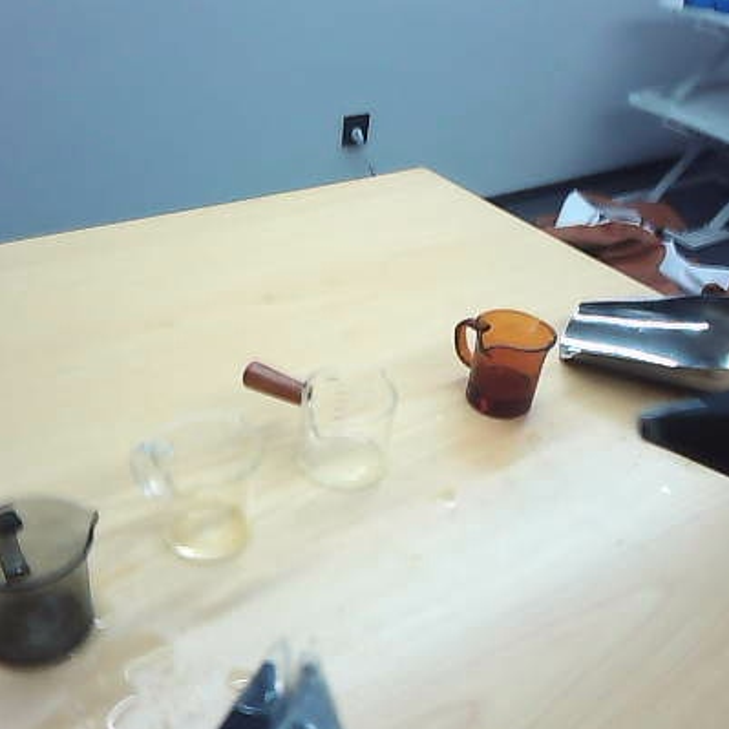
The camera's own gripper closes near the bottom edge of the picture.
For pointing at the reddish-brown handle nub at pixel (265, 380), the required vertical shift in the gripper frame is down.
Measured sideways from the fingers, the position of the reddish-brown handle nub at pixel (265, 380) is 59 millimetres to the left.
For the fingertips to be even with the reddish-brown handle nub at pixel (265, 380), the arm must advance 401 millimetres.
